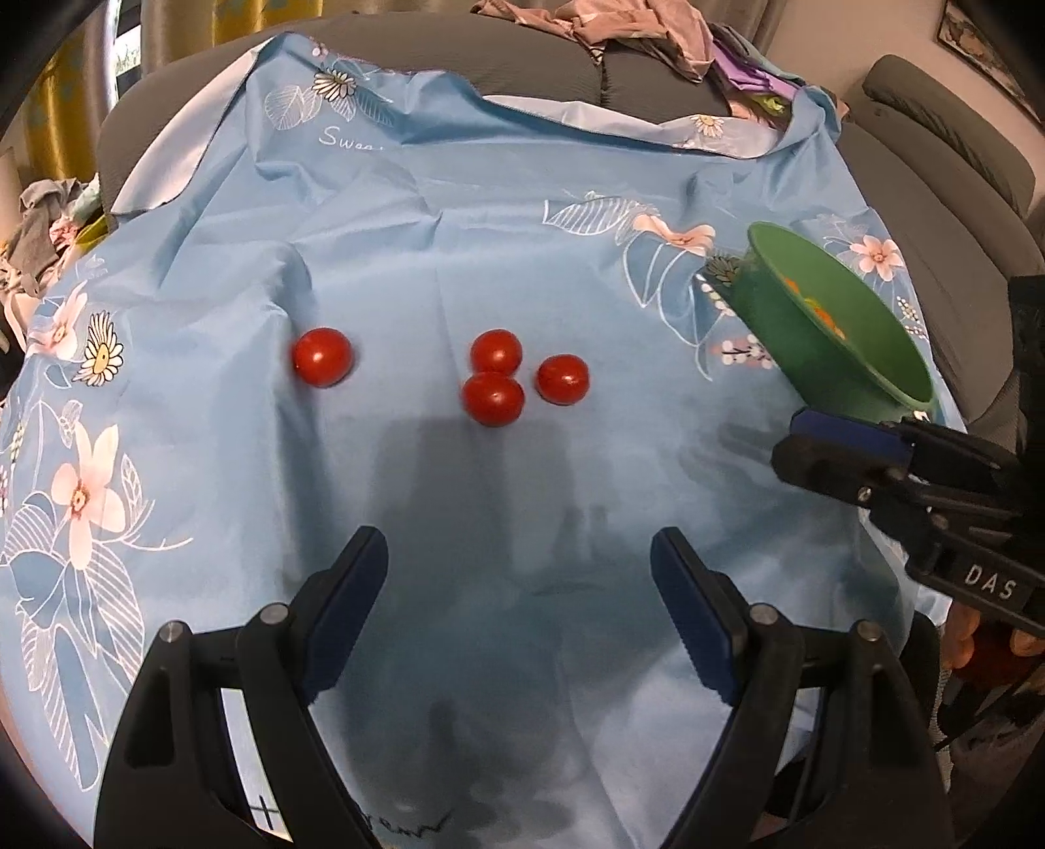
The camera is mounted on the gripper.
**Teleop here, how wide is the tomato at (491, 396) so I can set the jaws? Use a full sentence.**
To fit around the tomato at (491, 396), the fingers should spread 1.2 inches.

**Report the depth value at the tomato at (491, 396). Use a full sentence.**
The estimated depth of the tomato at (491, 396) from the camera is 7.3 inches.

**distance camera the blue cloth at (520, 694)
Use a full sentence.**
The blue cloth at (520, 694) lies at roughly 5.0 inches from the camera.

